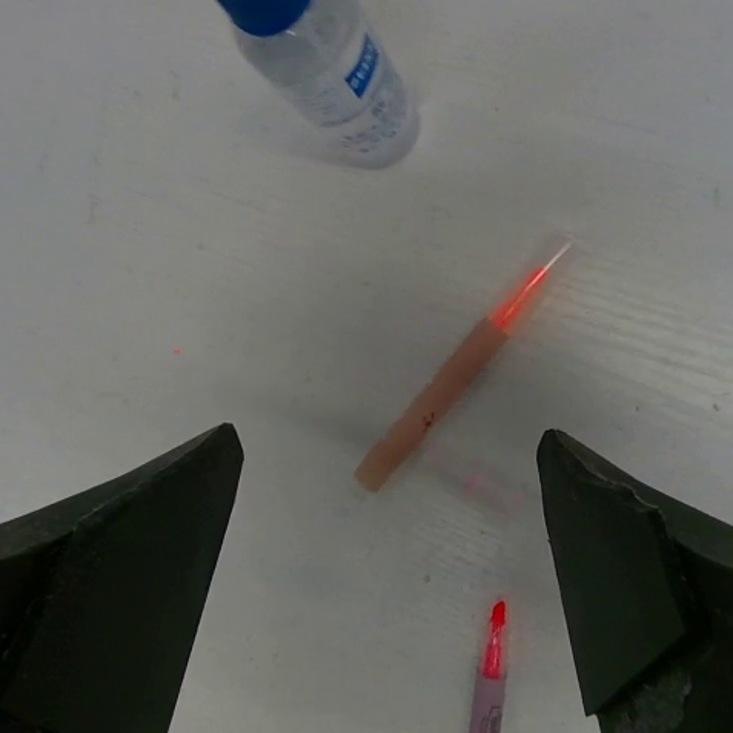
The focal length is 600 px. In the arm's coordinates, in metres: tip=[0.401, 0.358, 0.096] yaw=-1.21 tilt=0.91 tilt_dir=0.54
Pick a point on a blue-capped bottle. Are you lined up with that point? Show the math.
Blue-capped bottle: at (318, 53)
Where the gripper would land, going straight down: (442, 424)
Gap right in the picture ≈ -0.017 m
Gap up in the picture ≈ 0.097 m
Picture right, in the arm's axes = (cos(yaw), sin(yaw)) = (cos(-1.21), sin(-1.21)) = (0.353, -0.936)
Picture up, in the arm's axes = (-sin(yaw), cos(yaw)) = (0.936, 0.353)
Move = gap right · picture right + gap up · picture up = -0.017 · (0.353, -0.936) + 0.097 · (0.936, 0.353) = (0.085, 0.050) m
Target = tip + move = (0.401, 0.358) + (0.085, 0.050) = (0.486, 0.408) m
Distance to move = √(0.085² + 0.050²) = 0.099 m
Lined up (within 0.02 m)? 0.099 ≥ 0.02, so no
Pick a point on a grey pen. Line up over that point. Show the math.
Grey pen: at (490, 684)
Where the gripper would land, going straight down: (442, 424)
Gap right in the picture ≈ 0.018 m
Gap up in the picture ≈ -0.094 m
Picture right, in the arm's axes = (cos(yaw), sin(yaw)) = (cos(-1.21), sin(-1.21)) = (0.353, -0.936)
Picture up, in the arm's axes = (-sin(yaw), cos(yaw)) = (0.936, 0.353)
Move = gap right · picture right + gap up · picture up = 0.018 · (0.353, -0.936) + (-0.094) · (0.936, 0.353) = (-0.082, -0.050) m
Target = tip + move = (0.401, 0.358) + (-0.082, -0.050) = (0.319, 0.308) m
Distance to move = √((-0.082)² + (-0.050)²) = 0.096 m
Lined up already (within 0.02 m)? 0.096 ≥ 0.02, so no
